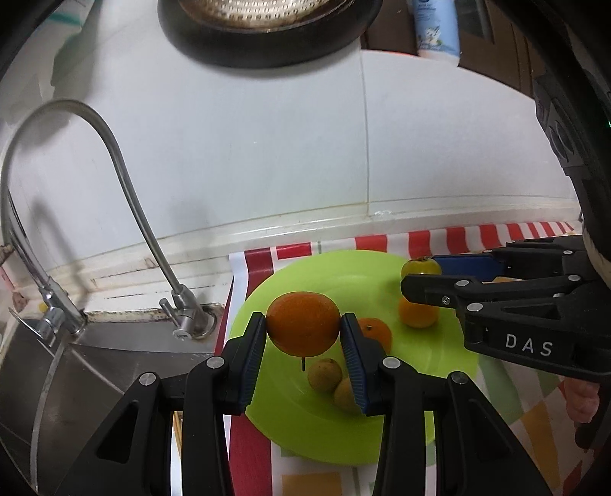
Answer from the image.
- At what distance from the camera does the point at column 143, row 174 appear?
- Approximately 22.0 cm
- The point at column 188, row 161 vs the point at column 338, row 68: is the first one farther from the camera?
- Yes
- closer to camera: the point at column 362, row 61 or the point at column 224, row 198?
- The point at column 362, row 61
- depth from camera for the point at column 497, row 229
- Approximately 27.9 cm
- how far the point at column 390, row 293 from the point at column 338, row 68
- Approximately 23.6 cm
- What depth would a depth sensor at the camera report for the point at column 390, row 293?
- Approximately 22.4 cm
- Estimate, in the real 3D scene, the distance from the point at column 224, row 198 to the point at column 497, row 229.
- Approximately 40.4 cm
